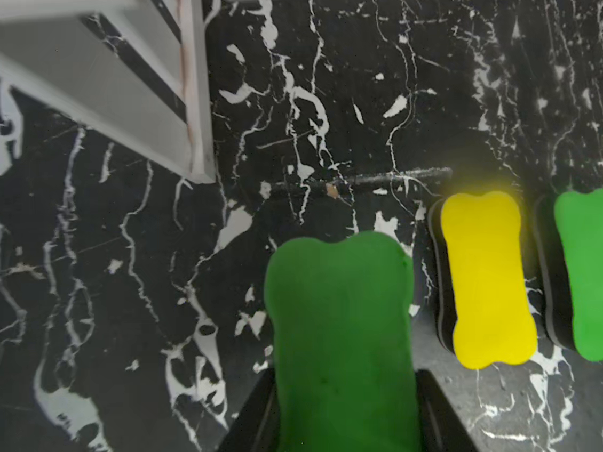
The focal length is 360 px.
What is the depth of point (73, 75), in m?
0.079
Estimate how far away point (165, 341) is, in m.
0.161
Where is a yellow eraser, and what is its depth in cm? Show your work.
Pixel: (496, 331)
Endpoints: (451, 283), (523, 274)
Size in pixels = √((523 − 451)² + (283 − 274)²) = 73 px
Physical size ≈ 3.4 cm
Distance = focal length × physical size ÷ size in pixels = 360 × 3.4 ÷ 73 = 16.8 cm
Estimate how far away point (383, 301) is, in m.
0.089
